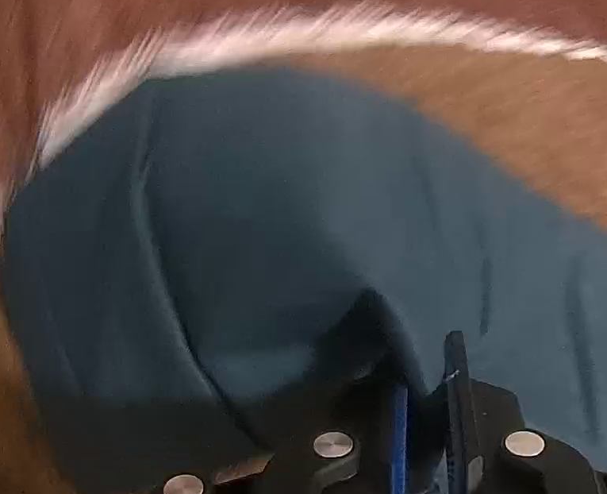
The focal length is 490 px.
Verify: pixel [233, 287] has smaller depth from the camera than pixel [327, 470].
no
Is pixel [535, 106] less than 7.2 inches from the camera?
no
Tell me how far into the scene pixel [497, 102] sits, measured from the camera. No need to be exact.
10 inches
How much distance separates the camera from pixel [191, 335]? No need to be exact.
5 inches
